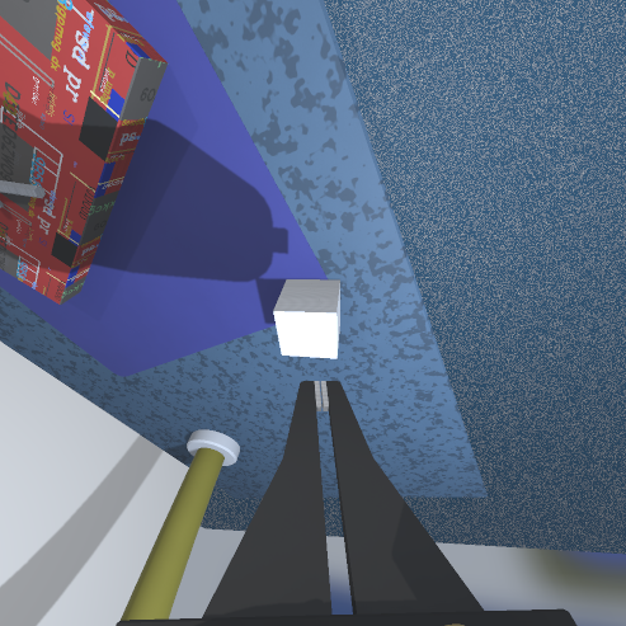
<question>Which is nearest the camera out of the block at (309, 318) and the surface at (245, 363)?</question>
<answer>It looks like the block at (309, 318) is nearer.</answer>
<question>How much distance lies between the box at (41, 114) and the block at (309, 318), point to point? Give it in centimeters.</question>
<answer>Looks like 20.8 cm.</answer>
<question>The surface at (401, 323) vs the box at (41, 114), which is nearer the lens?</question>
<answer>The closer one is the box at (41, 114).</answer>
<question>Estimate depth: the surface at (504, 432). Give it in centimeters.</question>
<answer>I'd estimate 173.5 cm.</answer>
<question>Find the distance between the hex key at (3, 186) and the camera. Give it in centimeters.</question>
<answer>Estimated at 17.8 cm.</answer>
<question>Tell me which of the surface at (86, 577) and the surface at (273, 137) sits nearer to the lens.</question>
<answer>Pretty sure it's the surface at (273, 137).</answer>
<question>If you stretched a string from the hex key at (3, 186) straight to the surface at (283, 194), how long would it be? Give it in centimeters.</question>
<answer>It comes to 19.7 cm.</answer>
